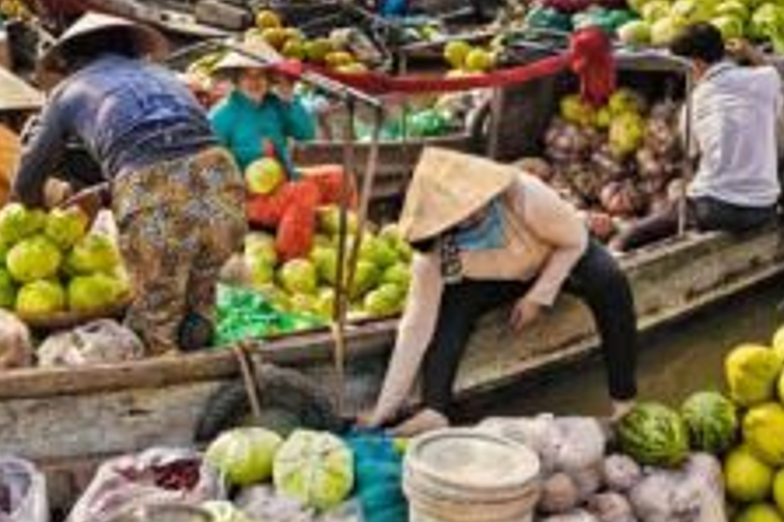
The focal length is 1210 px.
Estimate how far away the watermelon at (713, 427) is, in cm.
382.1
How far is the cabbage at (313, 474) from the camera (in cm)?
365.6
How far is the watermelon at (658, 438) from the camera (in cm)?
375.8
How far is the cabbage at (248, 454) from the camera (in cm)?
372.7
